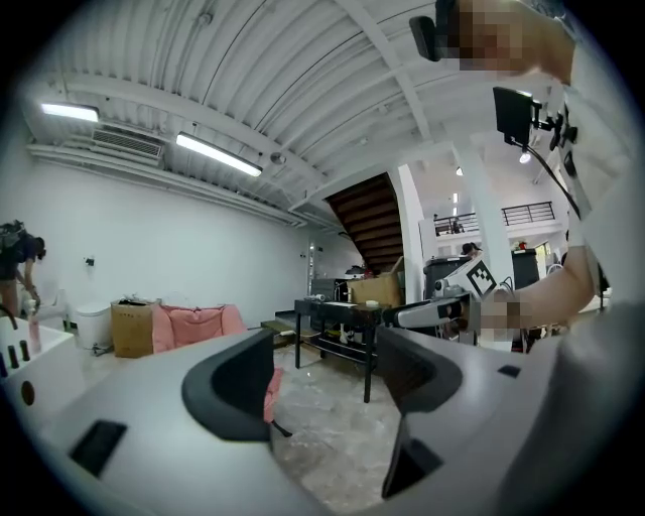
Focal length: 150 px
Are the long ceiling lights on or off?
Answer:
The long ceiling lights are on.
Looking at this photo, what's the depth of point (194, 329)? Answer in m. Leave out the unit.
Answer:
0.77
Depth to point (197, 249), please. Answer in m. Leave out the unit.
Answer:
2.23
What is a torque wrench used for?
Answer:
It tightens bolts or nuts to a specific torque.
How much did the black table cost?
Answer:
I can't tell the table's price from the photo.
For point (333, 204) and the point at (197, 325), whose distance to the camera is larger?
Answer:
point (333, 204)
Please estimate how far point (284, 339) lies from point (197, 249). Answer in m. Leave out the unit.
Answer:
2.19
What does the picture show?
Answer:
A fisheye view of a white-walled room with a dark table, cardboard boxes, a pink item, a staircase and people at the left and right edges, with grey and black gripper jaws in the foreground.
